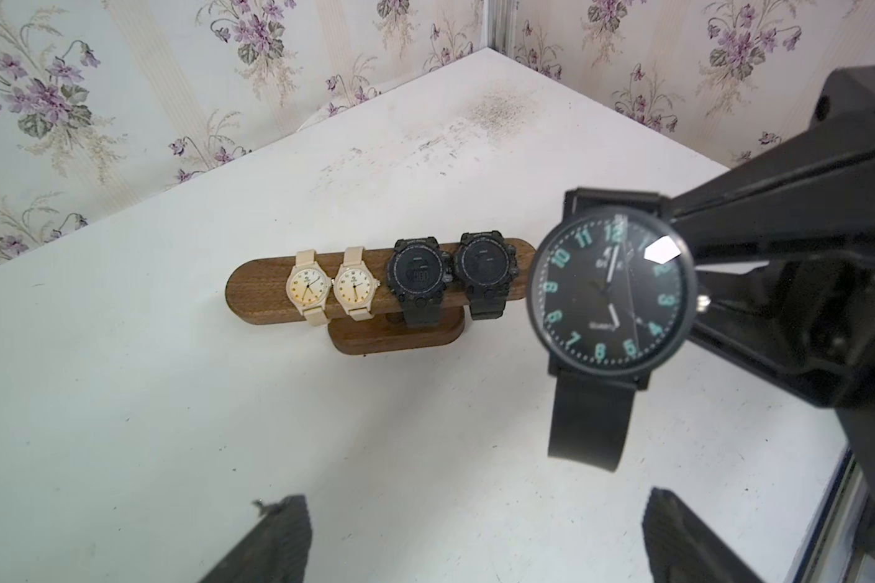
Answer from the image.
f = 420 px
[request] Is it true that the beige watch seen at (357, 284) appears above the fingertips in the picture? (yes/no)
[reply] Yes.
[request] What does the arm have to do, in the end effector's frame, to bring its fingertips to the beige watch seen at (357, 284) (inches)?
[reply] The TCP reaches the beige watch seen at (357, 284) after a tool-frame translation of 3.8 in to the left, 2.6 in down and 9.0 in forward.
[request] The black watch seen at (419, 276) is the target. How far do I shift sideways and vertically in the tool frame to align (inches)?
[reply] It's 1.9 in to the left and 2.3 in down.
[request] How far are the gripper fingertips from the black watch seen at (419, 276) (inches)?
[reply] About 9.6 in straight-line.
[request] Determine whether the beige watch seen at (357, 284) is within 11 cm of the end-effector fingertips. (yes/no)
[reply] No
